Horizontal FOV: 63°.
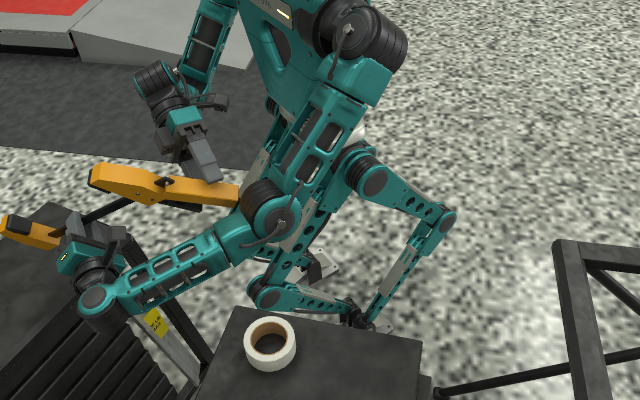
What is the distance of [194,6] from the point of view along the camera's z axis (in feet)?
9.93

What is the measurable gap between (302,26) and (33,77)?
2.40m

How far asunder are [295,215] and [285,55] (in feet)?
1.20

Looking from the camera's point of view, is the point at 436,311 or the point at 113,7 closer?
the point at 436,311

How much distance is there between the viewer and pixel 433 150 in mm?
2175

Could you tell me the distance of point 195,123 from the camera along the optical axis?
852 mm

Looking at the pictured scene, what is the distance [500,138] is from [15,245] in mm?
1820

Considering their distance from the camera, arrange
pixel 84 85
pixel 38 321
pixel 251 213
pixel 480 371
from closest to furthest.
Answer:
pixel 251 213 < pixel 38 321 < pixel 480 371 < pixel 84 85

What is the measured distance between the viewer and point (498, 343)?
153.4 centimetres

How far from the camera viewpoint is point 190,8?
3.00 metres

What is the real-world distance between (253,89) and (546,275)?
5.143ft

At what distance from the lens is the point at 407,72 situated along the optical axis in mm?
2617

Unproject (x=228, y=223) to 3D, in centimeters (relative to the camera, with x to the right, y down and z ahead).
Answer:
(-14.5, 3.7, 83.3)

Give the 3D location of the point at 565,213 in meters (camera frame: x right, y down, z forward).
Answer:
(0.884, 0.049, 1.891)

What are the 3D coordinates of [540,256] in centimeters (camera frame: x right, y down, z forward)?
(73.8, 18.9, 175.6)

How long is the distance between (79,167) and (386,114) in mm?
1339

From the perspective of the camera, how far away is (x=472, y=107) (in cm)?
238.1

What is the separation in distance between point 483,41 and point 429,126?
0.84 meters

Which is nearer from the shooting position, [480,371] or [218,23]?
[218,23]

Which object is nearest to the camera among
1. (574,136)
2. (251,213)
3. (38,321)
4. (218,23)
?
(251,213)

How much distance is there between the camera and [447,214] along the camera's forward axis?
1.34 metres

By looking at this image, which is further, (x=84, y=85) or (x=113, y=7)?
(x=113, y=7)

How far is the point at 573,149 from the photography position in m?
2.14
